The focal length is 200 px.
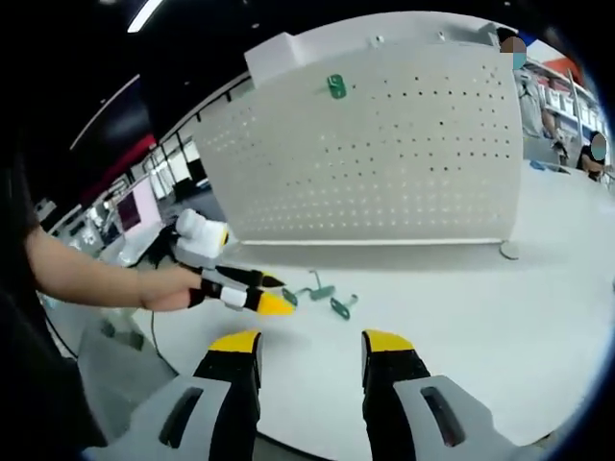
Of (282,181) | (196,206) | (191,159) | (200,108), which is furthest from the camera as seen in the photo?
(191,159)

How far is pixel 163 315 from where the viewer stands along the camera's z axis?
15.13 inches

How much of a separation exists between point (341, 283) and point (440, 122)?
12.64 inches

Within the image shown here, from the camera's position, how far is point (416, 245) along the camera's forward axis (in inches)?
14.49

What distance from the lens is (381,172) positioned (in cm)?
32.6

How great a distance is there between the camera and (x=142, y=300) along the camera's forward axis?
201 mm

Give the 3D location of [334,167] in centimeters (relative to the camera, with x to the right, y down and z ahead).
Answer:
(4.3, -12.8, 35.4)

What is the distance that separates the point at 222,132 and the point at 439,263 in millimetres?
528

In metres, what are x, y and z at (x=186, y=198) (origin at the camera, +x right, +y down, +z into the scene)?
(-1.747, -0.559, 2.451)

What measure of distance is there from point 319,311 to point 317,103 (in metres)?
0.347

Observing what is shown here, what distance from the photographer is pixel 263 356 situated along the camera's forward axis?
0.835 ft

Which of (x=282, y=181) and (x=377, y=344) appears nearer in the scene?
(x=377, y=344)

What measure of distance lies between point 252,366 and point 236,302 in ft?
0.573

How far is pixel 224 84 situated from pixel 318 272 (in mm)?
4347

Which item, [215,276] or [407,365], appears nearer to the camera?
[407,365]

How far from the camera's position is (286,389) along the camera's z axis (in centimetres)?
20.3

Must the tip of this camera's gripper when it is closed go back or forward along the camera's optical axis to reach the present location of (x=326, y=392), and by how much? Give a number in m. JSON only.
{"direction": "forward", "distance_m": 0.062}

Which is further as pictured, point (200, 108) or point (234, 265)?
point (200, 108)

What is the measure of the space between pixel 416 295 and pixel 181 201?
307.3 centimetres

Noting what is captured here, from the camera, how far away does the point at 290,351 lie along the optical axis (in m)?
0.254

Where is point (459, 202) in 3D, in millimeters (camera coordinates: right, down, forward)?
(266, -64, 290)

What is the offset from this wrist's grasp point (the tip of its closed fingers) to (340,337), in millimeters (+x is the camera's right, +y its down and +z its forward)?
(29, 82, 127)

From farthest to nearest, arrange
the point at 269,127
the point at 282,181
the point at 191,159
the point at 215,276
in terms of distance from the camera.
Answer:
the point at 191,159 > the point at 282,181 > the point at 269,127 > the point at 215,276

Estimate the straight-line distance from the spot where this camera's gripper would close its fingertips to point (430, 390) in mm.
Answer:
88

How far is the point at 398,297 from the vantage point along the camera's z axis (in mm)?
282

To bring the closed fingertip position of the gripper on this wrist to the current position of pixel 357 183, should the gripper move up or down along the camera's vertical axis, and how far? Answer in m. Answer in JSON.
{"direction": "up", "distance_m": 0.154}

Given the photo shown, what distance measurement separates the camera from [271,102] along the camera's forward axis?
31.8cm
